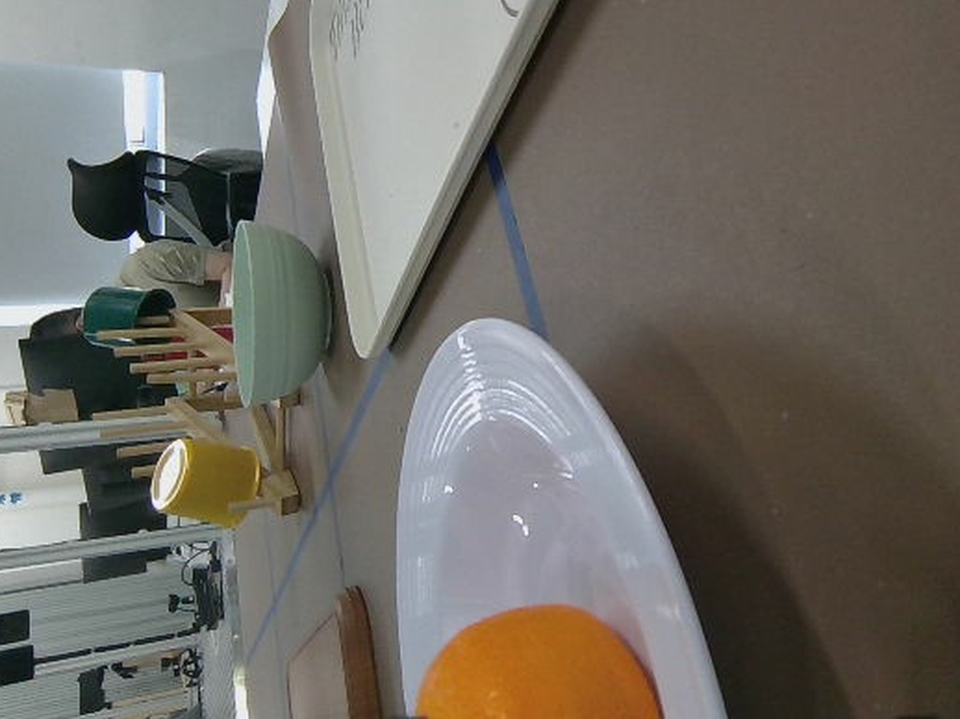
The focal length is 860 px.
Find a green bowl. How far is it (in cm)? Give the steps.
Location: (278, 278)
Edge pixels: (281, 232), (281, 395)
Size in pixels = 395 - 232 = 163 px
Physical size ≈ 11.4 cm
Depth = focal length × physical size / size in pixels = 860 × 11.4 / 163 = 60.1 cm
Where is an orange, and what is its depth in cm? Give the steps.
Location: (542, 662)
Edge pixels: (434, 661), (636, 661)
Size in pixels = 636 - 434 = 202 px
Physical size ≈ 5.2 cm
Depth = focal length × physical size / size in pixels = 860 × 5.2 / 202 = 22.1 cm
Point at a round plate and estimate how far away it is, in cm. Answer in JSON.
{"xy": [527, 506], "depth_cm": 27.4}
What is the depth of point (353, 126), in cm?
52.9
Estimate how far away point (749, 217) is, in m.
0.193
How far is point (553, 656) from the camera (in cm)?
21.0
